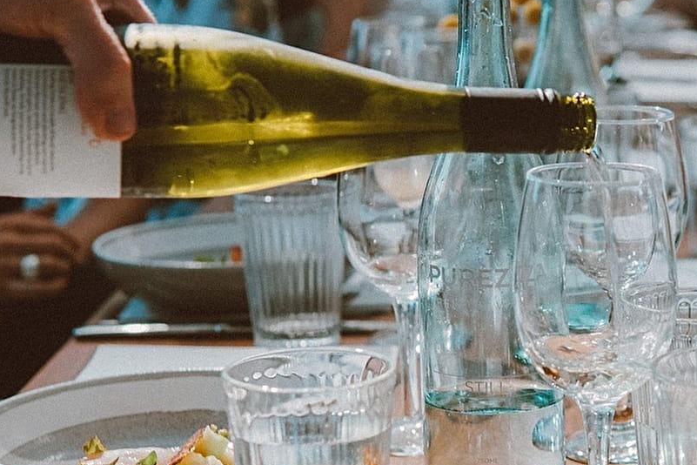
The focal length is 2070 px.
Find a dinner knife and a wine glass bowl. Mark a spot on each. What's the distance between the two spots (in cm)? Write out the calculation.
Dinner knife: pixel (199, 328), depth: about 141.4 cm
Wine glass bowl: pixel (594, 287), depth: about 95.2 cm
Gap across the image: about 27.7 cm
Depth gap = 141.4 - 95.2 = 46.2 cm
Straight-line distance = sqrt(gap across the image^2 + depth gap^2) = sqrt(27.7^2 + 46.2^2) = 53.9 cm
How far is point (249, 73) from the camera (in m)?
1.066
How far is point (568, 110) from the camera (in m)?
0.966
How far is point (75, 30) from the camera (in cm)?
96.3
